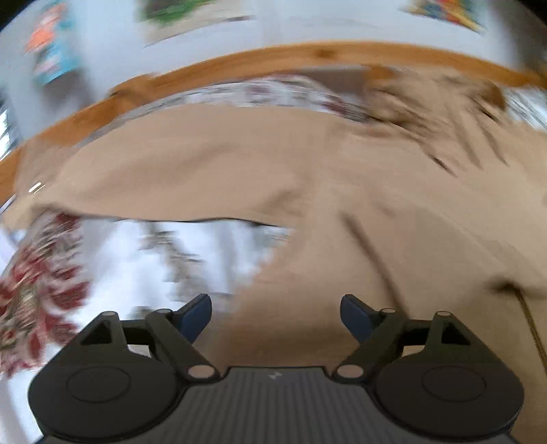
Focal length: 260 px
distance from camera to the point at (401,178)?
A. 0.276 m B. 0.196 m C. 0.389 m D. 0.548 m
A

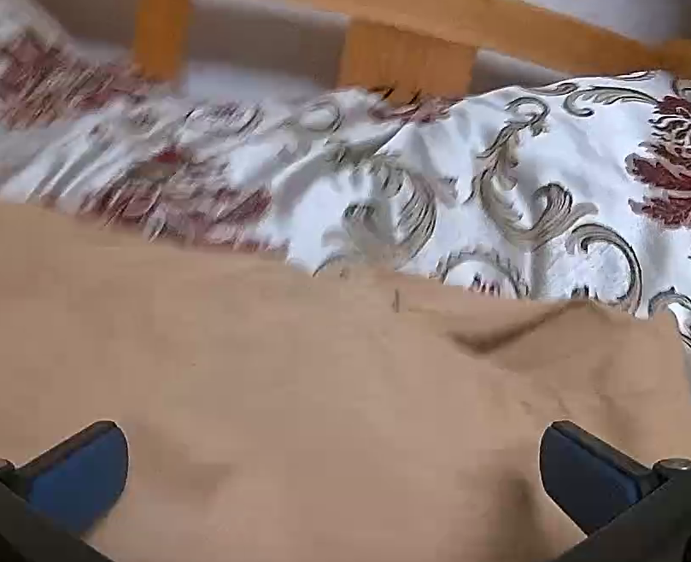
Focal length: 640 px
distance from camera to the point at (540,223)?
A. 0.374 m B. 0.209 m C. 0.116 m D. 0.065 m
A

